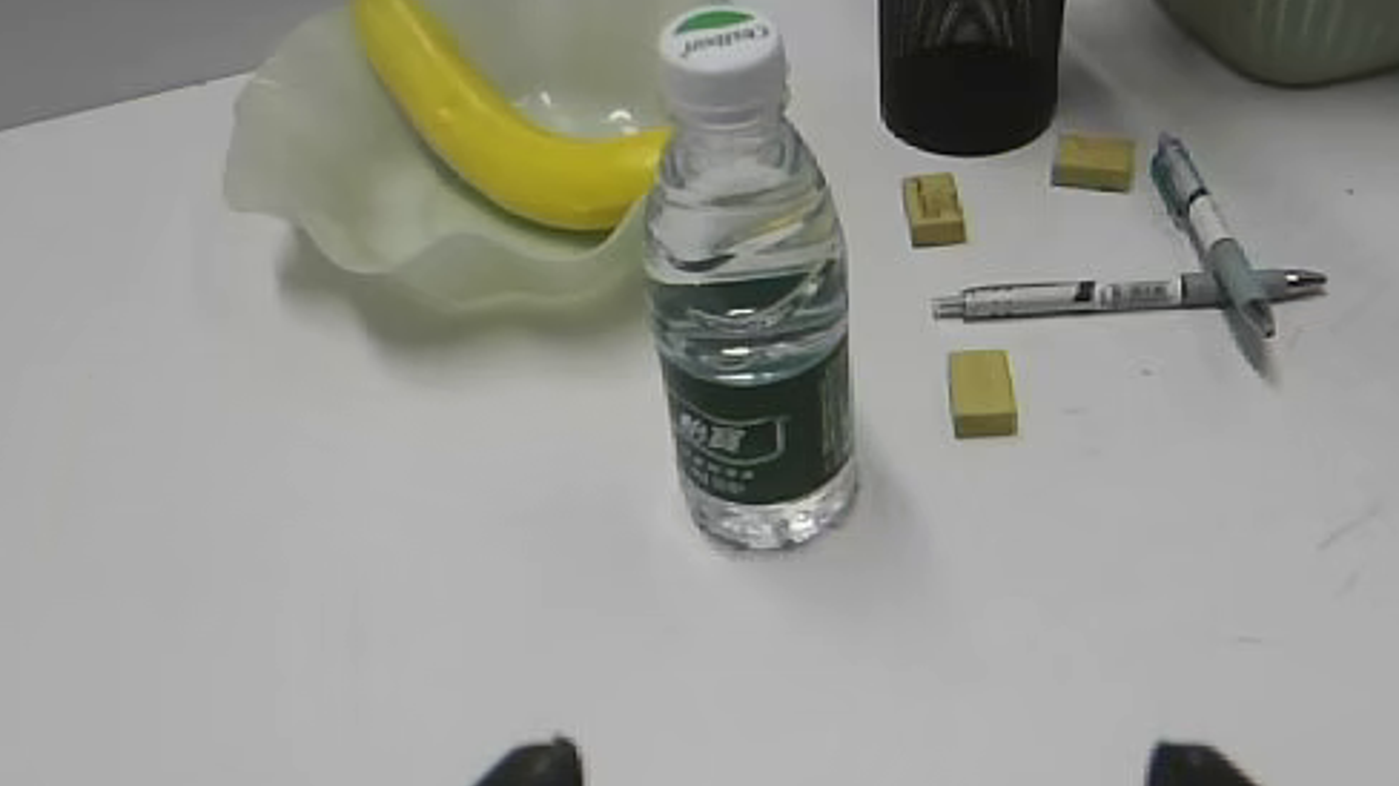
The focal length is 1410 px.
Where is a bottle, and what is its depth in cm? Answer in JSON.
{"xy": [746, 245], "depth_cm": 36.6}
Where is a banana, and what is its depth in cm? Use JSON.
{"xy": [554, 179], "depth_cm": 54.9}
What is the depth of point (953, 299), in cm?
53.1
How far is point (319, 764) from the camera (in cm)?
40.8
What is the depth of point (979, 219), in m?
0.57
